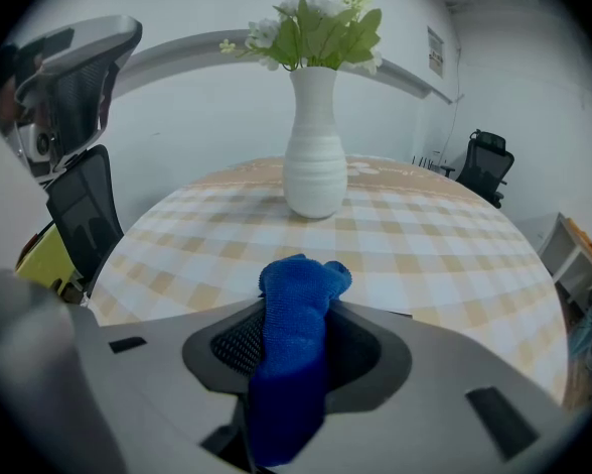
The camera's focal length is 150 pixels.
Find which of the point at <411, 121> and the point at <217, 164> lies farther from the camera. the point at <411, 121>
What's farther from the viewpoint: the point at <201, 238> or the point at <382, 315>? the point at <201, 238>
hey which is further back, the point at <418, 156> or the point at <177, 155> the point at <418, 156>
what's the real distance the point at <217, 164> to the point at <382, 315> 114.8 centimeters
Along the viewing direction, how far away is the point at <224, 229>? 22.7 centimeters
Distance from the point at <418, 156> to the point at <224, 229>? 232.4 centimeters
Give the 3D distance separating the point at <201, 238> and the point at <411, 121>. 215.1 centimeters
